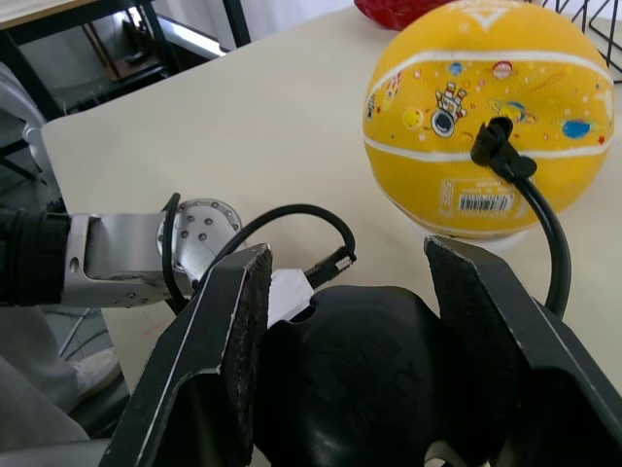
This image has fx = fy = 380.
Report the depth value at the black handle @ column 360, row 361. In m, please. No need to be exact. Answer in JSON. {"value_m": 0.07}
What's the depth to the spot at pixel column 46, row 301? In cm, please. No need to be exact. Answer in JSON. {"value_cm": 24}
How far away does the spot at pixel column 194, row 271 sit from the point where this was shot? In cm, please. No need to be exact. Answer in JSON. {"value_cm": 24}
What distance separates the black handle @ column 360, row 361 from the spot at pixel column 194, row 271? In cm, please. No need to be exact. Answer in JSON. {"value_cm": 19}
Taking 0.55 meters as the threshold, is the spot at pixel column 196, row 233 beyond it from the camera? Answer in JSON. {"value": false}
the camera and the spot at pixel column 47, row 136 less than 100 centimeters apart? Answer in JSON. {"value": true}
